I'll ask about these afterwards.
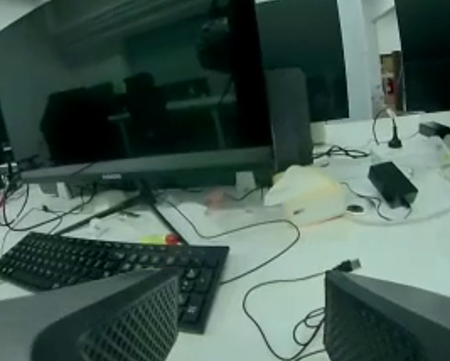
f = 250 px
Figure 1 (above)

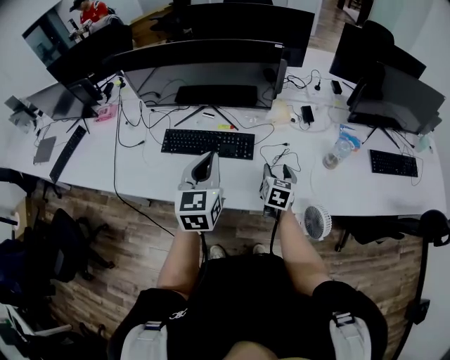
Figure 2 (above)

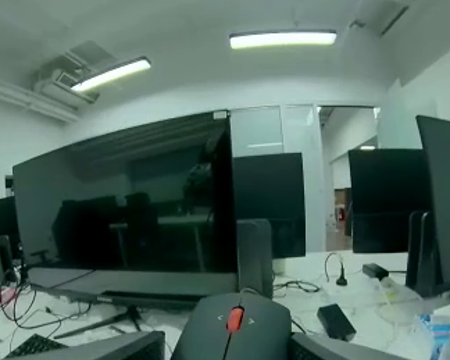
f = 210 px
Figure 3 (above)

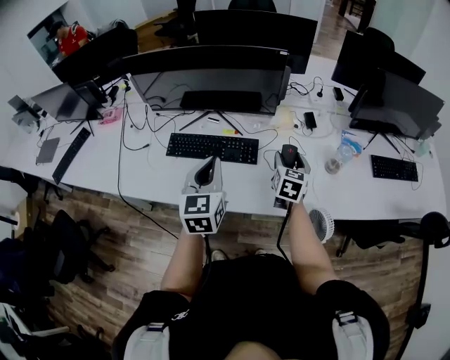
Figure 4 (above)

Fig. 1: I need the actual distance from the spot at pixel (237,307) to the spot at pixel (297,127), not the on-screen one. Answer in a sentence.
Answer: The spot at pixel (237,307) and the spot at pixel (297,127) sit about 38.5 cm from each other.
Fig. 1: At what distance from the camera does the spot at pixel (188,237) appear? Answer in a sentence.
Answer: Measured from the camera, the spot at pixel (188,237) is 44.8 cm away.
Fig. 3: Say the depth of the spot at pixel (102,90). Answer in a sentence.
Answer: The spot at pixel (102,90) sits 334.7 cm from the camera.
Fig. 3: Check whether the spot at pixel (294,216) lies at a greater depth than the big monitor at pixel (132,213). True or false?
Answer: True.
